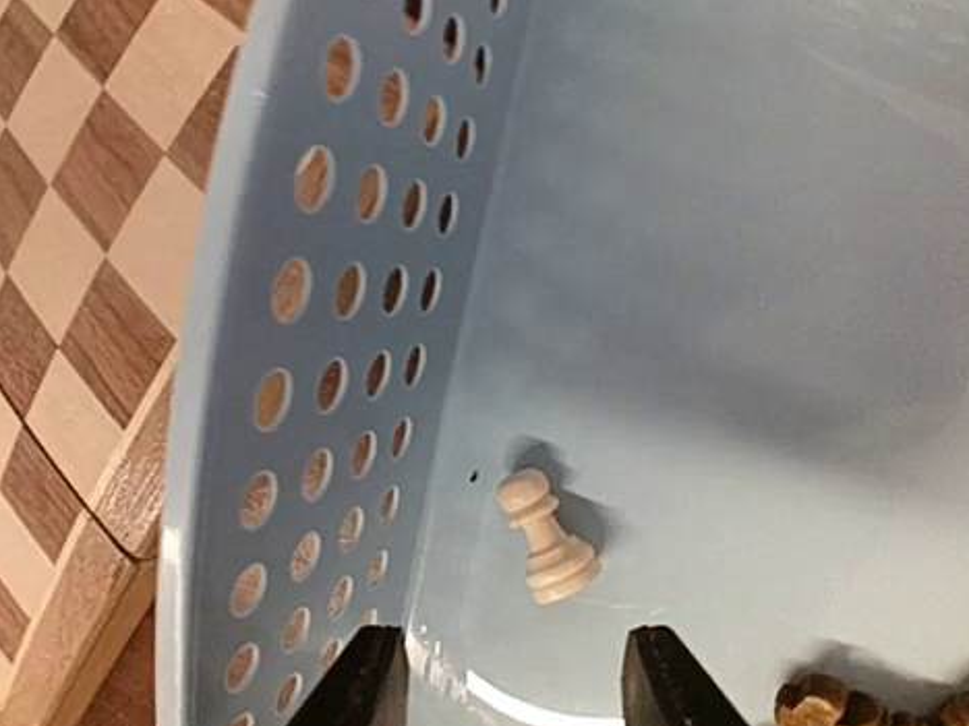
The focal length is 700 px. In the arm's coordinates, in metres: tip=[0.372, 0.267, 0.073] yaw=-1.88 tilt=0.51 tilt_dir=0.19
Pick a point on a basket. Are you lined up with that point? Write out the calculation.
Basket: at (684, 154)
Going straight down, the gripper lands at: (570, 561)
Error right in the picture: about 0.024 m
Error up in the picture: about 0.083 m
Picture right, in the arm's axes = (cos(yaw), sin(yaw)) = (cos(-1.88), sin(-1.88)) = (-0.304, -0.953)
Picture up, in the arm's axes = (-sin(yaw), cos(yaw)) = (0.953, -0.304)
Move = error right * picture right + error up * picture up = 0.024 * (-0.304, -0.953) + 0.083 * (0.953, -0.304) = (0.072, -0.048) m
Goal = tip + move = (0.372, 0.267) + (0.072, -0.048) = (0.444, 0.219) m
Distance to move = sqrt(0.072^2 + (-0.048)^2) = 0.087 m
Lined up (within 0.02 m)? 0.087 >= 0.02, so no
